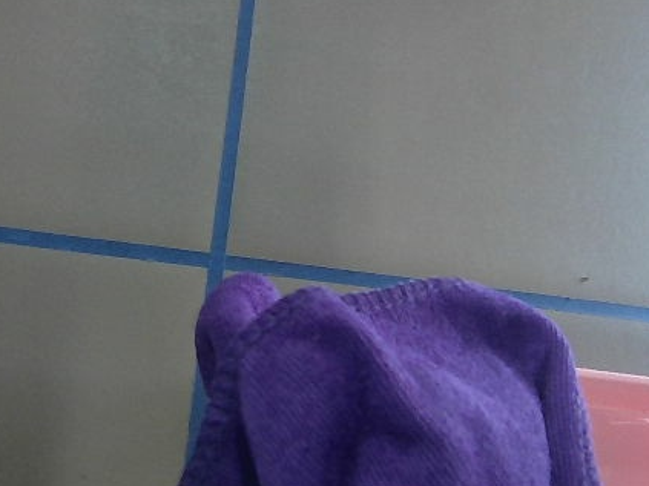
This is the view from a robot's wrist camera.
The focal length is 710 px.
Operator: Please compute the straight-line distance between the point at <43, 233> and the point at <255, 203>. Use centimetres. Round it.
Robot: 13cm.
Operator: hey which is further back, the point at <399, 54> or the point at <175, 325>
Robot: The point at <399, 54>.
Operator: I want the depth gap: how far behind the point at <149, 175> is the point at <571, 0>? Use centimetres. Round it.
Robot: 11cm.
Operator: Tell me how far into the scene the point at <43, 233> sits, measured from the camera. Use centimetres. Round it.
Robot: 43cm.
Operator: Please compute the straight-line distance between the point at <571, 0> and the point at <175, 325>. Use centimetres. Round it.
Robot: 39cm.
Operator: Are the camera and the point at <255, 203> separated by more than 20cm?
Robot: Yes.
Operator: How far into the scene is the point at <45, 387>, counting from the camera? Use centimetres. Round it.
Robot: 41cm.
